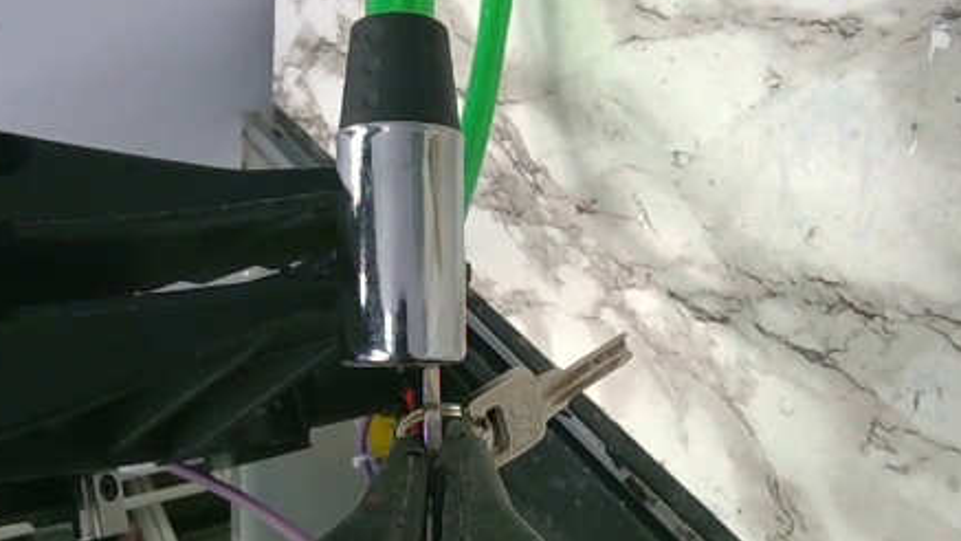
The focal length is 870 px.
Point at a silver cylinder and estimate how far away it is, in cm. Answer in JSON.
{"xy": [401, 168], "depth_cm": 13.7}
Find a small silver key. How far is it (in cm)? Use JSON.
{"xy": [513, 410], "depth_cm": 16.1}
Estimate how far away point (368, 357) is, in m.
0.140
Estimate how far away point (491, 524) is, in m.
0.100
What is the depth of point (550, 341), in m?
0.388
